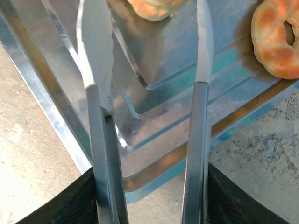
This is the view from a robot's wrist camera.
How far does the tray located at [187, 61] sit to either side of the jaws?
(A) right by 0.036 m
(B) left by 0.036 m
A
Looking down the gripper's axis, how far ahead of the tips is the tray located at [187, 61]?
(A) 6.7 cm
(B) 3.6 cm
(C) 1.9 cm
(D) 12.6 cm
D
